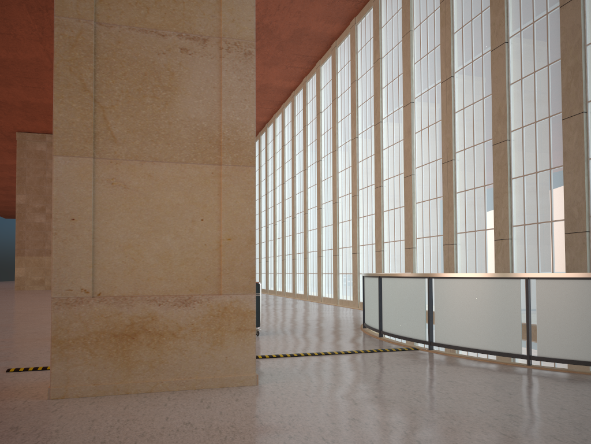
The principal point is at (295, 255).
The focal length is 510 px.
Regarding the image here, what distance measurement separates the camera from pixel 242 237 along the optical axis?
8217 millimetres

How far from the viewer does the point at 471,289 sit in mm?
10650

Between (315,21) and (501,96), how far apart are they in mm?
17135

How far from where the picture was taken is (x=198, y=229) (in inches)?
317

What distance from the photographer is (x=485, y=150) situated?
19.5m

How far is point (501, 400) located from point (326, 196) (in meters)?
29.7

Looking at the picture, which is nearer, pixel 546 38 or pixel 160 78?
pixel 160 78

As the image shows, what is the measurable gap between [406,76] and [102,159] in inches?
812

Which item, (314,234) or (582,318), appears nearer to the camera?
(582,318)

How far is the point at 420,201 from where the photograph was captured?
24.0m

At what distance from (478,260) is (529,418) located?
1430 centimetres

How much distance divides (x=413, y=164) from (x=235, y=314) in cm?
1843

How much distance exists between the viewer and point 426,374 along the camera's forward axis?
8940 mm

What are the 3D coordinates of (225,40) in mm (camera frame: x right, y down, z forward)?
(-1123, -3463, 8248)

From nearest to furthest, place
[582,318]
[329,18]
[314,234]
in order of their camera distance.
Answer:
[582,318]
[329,18]
[314,234]

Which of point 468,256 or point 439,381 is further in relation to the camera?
point 468,256

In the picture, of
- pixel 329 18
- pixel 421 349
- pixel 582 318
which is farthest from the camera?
pixel 329 18

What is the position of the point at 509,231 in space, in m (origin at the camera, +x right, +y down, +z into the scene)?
(7.52, -0.84, 17.97)

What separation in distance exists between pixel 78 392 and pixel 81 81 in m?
4.59

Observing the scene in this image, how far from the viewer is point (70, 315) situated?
745 cm

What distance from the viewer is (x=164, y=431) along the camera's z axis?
5814 millimetres

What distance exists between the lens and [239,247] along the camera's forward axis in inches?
323

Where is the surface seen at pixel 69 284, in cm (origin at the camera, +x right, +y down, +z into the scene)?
(-330, 42, 746)
